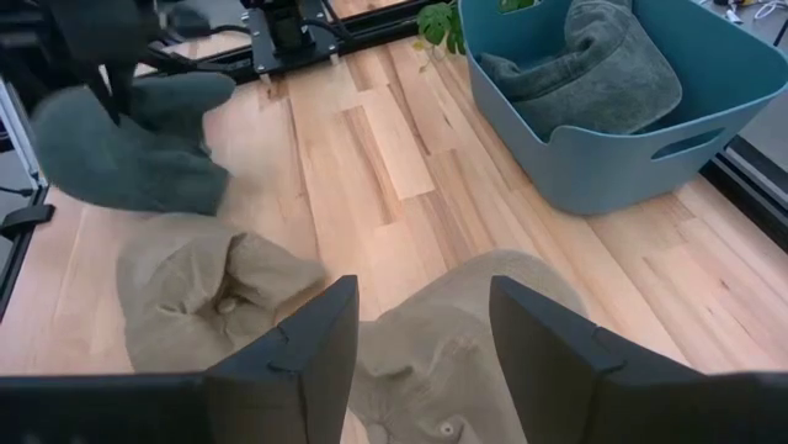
| the teal bin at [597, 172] vs the grey cloth at [606, 88] closer to fingers | The teal bin. |
